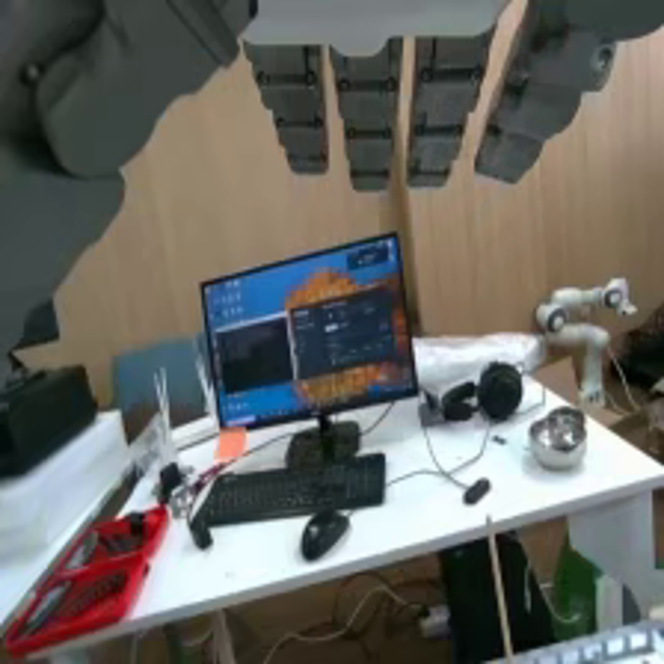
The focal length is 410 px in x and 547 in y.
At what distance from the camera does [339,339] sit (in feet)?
3.570

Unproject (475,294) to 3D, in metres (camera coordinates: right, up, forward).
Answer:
(0.911, 0.176, 2.653)

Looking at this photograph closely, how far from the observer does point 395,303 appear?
1.067m

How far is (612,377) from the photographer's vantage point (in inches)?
114.54

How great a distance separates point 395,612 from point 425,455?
0.938 meters

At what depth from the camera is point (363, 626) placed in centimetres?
164.9

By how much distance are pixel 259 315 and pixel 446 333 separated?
1.819 m

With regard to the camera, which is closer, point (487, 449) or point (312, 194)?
point (487, 449)

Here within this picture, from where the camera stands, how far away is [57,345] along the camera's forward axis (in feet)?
9.191

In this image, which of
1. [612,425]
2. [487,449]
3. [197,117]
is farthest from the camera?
[197,117]

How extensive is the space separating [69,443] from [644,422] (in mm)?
2528

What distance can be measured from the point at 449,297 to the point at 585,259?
0.956 meters

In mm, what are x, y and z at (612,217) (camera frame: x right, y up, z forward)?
(1841, 567, 2688)

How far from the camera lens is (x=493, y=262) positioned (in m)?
2.632

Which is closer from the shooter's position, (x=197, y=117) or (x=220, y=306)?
(x=220, y=306)

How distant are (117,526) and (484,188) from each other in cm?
240.4

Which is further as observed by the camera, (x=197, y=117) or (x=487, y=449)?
(x=197, y=117)

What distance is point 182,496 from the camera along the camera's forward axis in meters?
1.058

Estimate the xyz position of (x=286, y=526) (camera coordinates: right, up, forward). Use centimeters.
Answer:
(-10.8, -31.7, 87.3)

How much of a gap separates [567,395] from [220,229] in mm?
2237

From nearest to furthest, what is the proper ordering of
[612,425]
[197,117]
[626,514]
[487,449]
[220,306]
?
1. [626,514]
2. [487,449]
3. [220,306]
4. [612,425]
5. [197,117]

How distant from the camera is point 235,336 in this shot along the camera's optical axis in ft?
3.686

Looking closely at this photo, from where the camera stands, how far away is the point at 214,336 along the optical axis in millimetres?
1130
